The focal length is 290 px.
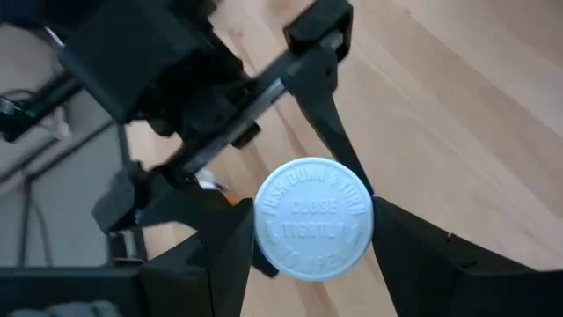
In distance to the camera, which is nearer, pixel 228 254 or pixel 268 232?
pixel 228 254

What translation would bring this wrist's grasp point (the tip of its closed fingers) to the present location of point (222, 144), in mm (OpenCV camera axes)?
(-47, -28, 64)

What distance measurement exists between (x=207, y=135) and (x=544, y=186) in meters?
0.260

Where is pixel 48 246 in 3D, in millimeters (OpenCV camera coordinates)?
(-1402, 521, 1680)

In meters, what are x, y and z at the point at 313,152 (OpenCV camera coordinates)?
(0.034, -0.008, 0.311)

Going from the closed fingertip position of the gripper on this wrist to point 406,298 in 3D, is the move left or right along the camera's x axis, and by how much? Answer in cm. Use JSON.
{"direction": "right", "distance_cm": 2.3}

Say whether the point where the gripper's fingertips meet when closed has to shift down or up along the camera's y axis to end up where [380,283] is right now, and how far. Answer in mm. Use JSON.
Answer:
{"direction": "down", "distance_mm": 87}

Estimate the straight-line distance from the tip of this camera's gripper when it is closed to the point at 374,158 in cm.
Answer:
19.3

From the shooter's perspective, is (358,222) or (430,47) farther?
(430,47)

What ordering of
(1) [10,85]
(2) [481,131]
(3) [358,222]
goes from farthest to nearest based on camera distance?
(1) [10,85], (2) [481,131], (3) [358,222]

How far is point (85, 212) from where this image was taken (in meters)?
1.667

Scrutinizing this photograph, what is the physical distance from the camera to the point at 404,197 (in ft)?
0.850

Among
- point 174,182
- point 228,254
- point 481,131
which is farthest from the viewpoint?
point 481,131

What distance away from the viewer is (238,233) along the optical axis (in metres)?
0.078

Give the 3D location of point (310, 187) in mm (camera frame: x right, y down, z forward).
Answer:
(10, 10, 101)

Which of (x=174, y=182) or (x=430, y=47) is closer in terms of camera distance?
(x=174, y=182)

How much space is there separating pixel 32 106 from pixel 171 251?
2.299ft

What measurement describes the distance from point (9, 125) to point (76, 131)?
175.3 cm

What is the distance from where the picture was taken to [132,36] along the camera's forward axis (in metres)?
0.106

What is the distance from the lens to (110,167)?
172.7 cm

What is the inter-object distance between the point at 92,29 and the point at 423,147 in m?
0.265

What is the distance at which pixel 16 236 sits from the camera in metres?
1.839

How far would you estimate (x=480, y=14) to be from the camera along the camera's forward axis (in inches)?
11.63

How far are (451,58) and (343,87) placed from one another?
113mm

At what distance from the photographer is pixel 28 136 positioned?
1905 mm

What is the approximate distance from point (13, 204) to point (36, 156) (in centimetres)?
36.8

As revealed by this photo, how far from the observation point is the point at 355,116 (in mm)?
308
